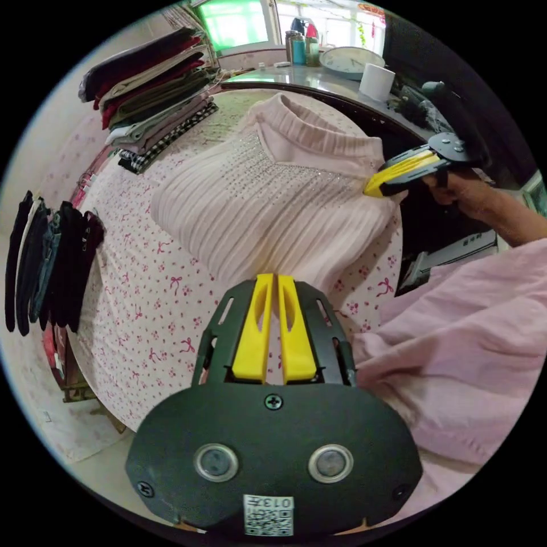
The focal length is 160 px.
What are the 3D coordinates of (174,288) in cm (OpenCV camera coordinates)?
(-17.5, 1.9, 24.4)

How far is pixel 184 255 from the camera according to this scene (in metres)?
0.253

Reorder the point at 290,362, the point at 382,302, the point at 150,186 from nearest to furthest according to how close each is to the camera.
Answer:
1. the point at 290,362
2. the point at 382,302
3. the point at 150,186

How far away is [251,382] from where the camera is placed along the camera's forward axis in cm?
5.9

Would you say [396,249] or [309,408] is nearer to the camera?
[309,408]

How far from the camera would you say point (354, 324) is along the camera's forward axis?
0.207 m

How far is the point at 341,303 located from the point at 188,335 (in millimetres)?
241

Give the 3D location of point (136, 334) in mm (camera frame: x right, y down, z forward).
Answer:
(-273, 113, 231)

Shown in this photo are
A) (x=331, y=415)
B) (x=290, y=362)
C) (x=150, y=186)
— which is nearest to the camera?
(x=331, y=415)

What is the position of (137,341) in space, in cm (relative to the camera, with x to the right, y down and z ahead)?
(-26.9, 12.6, 22.8)

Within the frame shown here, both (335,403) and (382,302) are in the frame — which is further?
(382,302)

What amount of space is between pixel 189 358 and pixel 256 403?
238mm

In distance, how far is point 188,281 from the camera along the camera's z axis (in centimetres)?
24.3

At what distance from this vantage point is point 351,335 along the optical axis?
20.4cm

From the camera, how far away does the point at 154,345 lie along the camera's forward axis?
226mm

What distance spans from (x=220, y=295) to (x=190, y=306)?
0.057m

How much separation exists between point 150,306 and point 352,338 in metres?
0.345

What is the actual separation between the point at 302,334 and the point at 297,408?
38mm

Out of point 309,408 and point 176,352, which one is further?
point 176,352

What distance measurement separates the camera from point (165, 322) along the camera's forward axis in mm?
234

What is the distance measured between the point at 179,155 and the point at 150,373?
20.74 inches

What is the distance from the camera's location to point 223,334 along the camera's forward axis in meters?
0.075

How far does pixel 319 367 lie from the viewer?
2.46 inches
